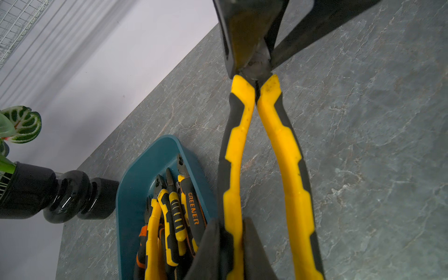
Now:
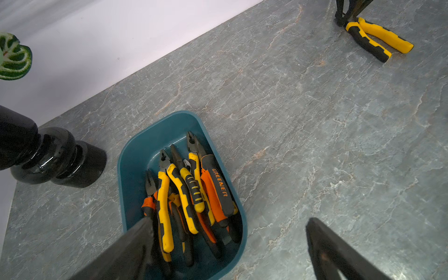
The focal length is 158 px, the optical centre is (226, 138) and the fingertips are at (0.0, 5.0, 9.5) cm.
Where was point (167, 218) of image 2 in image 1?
[153, 249]
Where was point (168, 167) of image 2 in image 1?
[159, 194]
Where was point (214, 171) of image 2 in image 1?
[189, 195]
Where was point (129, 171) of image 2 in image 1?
[129, 202]
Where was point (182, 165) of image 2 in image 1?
[172, 188]
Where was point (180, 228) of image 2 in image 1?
[166, 259]
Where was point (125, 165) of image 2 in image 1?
[124, 197]
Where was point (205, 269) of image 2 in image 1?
out of view
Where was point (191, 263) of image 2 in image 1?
out of view
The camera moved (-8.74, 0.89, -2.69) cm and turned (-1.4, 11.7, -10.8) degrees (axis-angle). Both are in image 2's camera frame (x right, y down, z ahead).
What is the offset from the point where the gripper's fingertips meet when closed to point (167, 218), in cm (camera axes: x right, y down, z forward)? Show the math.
In image 1: (153, 249)
Lens distortion: small
Without the rotation = (153, 249) rotated by (1.4, -11.7, 10.8) degrees = (88, 238)
Parallax in x = 88 - 167 = -79 px
Pixels from centre = 88 - 226 = -138 px
Depth = (focal length × move right - pixels from centre × move ahead) / parallax = (158 × (-8.74) - (-138) × (-2.69)) / (-79) = (-1380.92 - 371.22) / (-79) = -1752.14 / (-79) = 22.2 cm
Right of the camera ≈ -8.3 cm
Down from the camera ≈ 10.6 cm
Offset = (right, down, depth) - fingertips = (-8.3, 10.6, 22.2) - (0.0, 5.0, 9.5) = (-8.3, 5.6, 12.7) cm
Between the fingers? no
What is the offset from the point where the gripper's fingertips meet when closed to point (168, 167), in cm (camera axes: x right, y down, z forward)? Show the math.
In image 1: (159, 194)
Lens distortion: small
Without the rotation = (159, 194) rotated by (1.4, -11.7, 10.8) degrees = (107, 178)
Parallax in x = 107 - 168 = -61 px
Pixels from centre = 107 - 226 = -119 px
Depth = (focal length × move right - pixels from centre × move ahead) / parallax = (158 × (-8.74) - (-119) × (-2.69)) / (-61) = (-1380.92 - 320.11) / (-61) = -1701.03 / (-61) = 27.9 cm
Right of the camera = (x - centre x) × depth / focal length = (168 - 226) × 27.9 / 158 = -10.2 cm
Down from the camera = (y - centre y) × depth / focal length = (167 - 138) × 27.9 / 158 = 5.1 cm
Offset = (right, down, depth) - fingertips = (-10.2, 5.1, 27.9) - (0.0, 5.0, 9.5) = (-10.2, 0.1, 18.4) cm
Between the fingers? no
